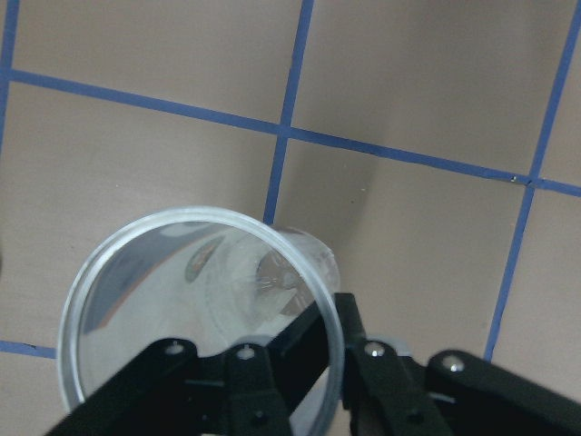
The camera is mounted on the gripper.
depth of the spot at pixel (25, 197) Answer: around 37 cm
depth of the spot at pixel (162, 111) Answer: around 37 cm
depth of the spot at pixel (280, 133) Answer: around 38 cm
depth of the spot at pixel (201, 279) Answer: around 24 cm
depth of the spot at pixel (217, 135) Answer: around 37 cm
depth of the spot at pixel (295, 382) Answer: around 12 cm
